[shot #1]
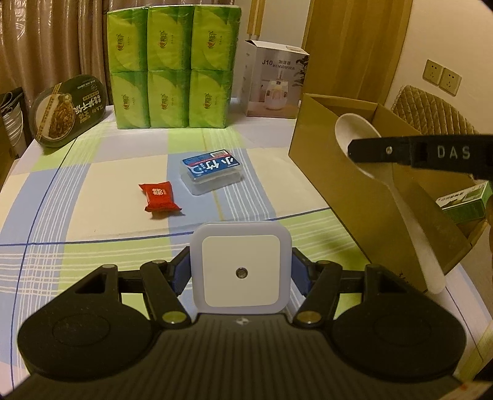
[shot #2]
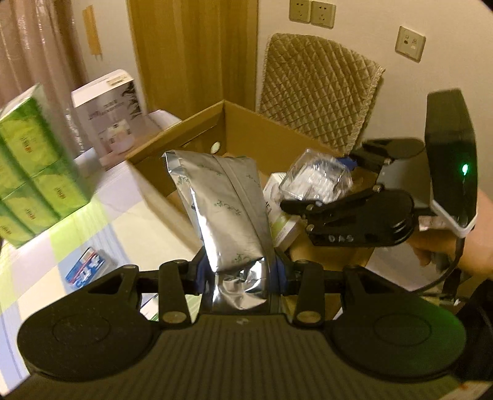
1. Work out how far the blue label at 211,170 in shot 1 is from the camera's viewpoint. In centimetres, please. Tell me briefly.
About 31.5 cm.
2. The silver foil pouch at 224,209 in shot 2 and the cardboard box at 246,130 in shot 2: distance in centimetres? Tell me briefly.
32.5 cm or so.
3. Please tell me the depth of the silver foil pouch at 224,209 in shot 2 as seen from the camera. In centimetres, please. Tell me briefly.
Around 10.9 cm.
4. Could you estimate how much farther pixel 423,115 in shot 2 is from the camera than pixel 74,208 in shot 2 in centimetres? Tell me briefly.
12.6 cm.
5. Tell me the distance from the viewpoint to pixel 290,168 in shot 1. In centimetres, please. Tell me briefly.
Its depth is about 39.7 cm.
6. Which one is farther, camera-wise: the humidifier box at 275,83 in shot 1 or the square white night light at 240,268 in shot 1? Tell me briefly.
The humidifier box is farther.
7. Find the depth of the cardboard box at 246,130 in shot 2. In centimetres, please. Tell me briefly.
40.7 cm or so.
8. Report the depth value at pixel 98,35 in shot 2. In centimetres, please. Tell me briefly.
Its depth is about 56.3 cm.
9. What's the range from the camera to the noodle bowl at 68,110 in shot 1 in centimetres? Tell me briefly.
About 35.3 cm.
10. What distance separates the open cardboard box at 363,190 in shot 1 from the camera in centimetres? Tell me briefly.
Roughly 26.2 cm from the viewpoint.
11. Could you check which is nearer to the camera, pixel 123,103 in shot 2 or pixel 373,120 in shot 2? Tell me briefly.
Pretty sure it's pixel 123,103 in shot 2.
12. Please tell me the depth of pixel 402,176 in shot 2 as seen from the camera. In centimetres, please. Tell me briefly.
About 16.2 cm.
